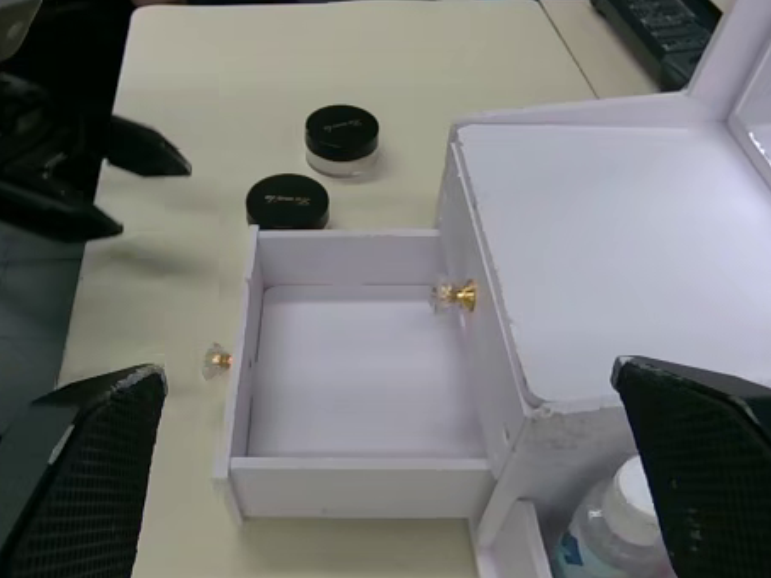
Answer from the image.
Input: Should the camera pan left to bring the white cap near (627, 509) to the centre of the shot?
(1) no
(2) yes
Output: (1) no
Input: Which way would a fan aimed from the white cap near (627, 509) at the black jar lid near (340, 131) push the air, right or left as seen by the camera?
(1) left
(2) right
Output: (1) left
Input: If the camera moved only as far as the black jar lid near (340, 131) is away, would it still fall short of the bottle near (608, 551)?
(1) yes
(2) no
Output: (2) no
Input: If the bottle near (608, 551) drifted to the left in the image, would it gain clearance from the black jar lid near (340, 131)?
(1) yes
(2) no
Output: (2) no
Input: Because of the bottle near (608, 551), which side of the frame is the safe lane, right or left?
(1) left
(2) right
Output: (1) left
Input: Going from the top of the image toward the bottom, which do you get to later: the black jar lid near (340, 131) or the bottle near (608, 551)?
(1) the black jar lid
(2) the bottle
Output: (2) the bottle
